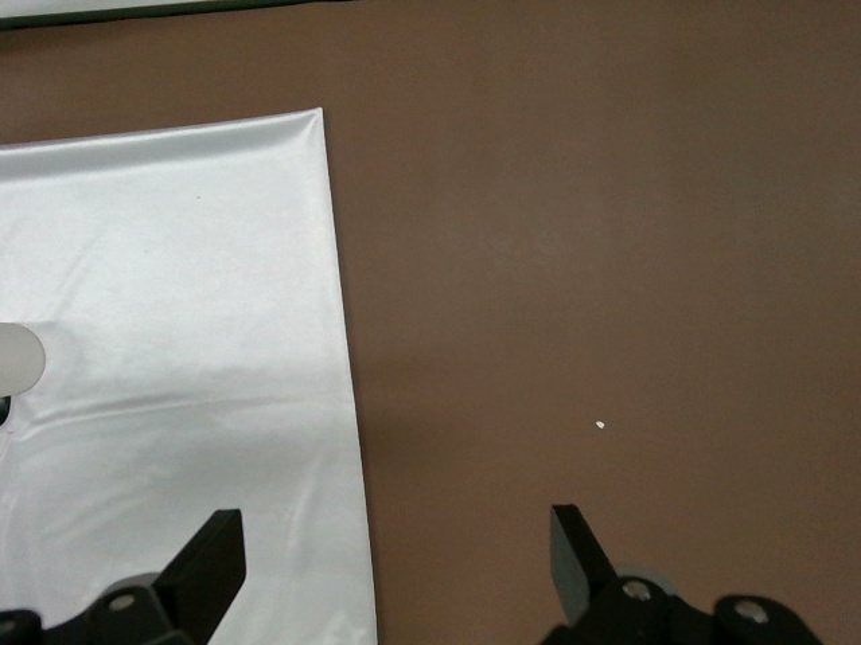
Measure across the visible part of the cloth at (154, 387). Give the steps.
Physical size ≈ 41.3 cm
Opposite edges: (16, 396), (350, 376)
Size in the image = √((350 − 16)² + (396 − 376)²) = 335 px
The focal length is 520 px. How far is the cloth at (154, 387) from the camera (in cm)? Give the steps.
Depth = focal length × physical size ÷ size in the image = 520 × 41.3 ÷ 335 = 64.1 cm
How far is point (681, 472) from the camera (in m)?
0.636
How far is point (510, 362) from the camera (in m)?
0.630
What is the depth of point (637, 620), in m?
0.095
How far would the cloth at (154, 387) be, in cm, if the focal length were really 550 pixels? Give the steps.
Depth = focal length × physical size ÷ size in the image = 550 × 41.3 ÷ 335 = 67.8 cm
